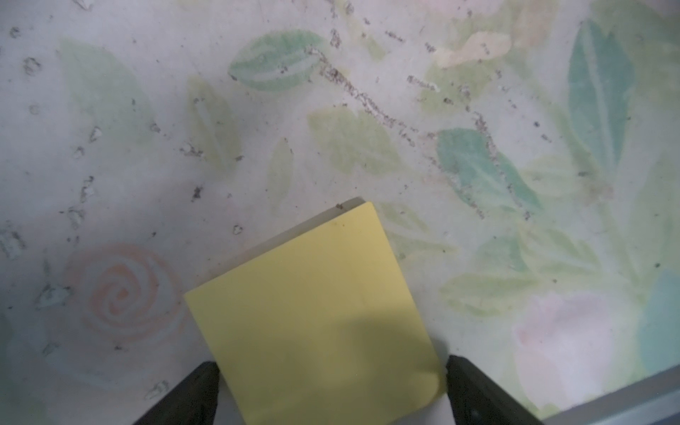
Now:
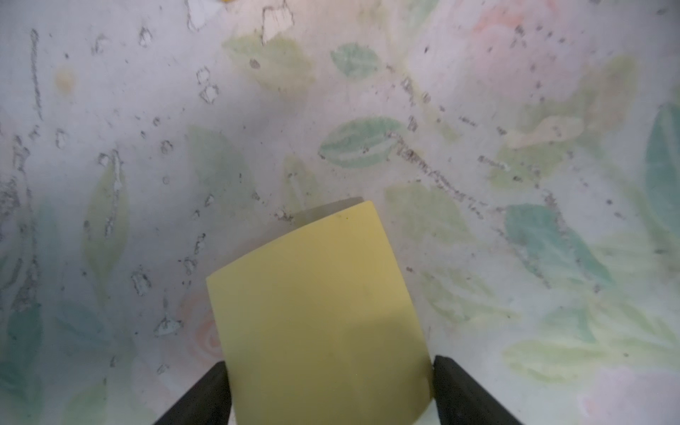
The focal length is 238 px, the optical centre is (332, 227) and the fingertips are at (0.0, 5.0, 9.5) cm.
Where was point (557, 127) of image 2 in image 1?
[485, 44]
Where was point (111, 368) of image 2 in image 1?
out of view
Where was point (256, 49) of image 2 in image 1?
out of view
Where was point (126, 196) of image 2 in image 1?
out of view
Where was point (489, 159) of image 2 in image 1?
[418, 79]
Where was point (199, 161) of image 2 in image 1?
[78, 84]
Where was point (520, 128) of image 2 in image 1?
[448, 45]
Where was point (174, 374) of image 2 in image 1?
[66, 353]
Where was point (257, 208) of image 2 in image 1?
[157, 142]
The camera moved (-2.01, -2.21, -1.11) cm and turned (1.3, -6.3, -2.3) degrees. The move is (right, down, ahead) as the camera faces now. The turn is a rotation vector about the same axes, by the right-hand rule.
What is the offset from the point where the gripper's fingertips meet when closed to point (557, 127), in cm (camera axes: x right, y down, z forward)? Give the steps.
Same point in image 1: (485, 44)
Lens distortion: small
Without the rotation = (485, 44) rotated by (-1.3, 6.3, 2.3) degrees = (530, 45)
Shift in y = 45 - 127 = -82 px
Pixels from centre = 45 - 227 = -182 px
Depth = (focal length * move down - pixels from centre * move ahead) / shift = (238 * (-2.21) - (-182) * (-1.11)) / (-82) = (-525.98 - 202.02) / (-82) = -728 / (-82) = 8.9 cm
Right of the camera: about 8.4 cm
Down from the camera: about -3.5 cm
Offset = (right, down, depth) - fingertips = (8.4, -3.5, 8.9) - (0.0, 5.0, 9.5) = (8.4, -8.5, -0.6) cm
Between the fingers? no
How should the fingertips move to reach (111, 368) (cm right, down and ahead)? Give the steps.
Same point in image 1: out of view, so can't triangulate
Estimated depth: about 11.8 cm
Right of the camera: about -11.0 cm
Down from the camera: about 6.5 cm
Offset = (right, down, depth) - fingertips = (-11.0, 6.5, 11.8) - (0.0, 5.0, 9.5) = (-11.0, 1.5, 2.3) cm
Between the fingers? no
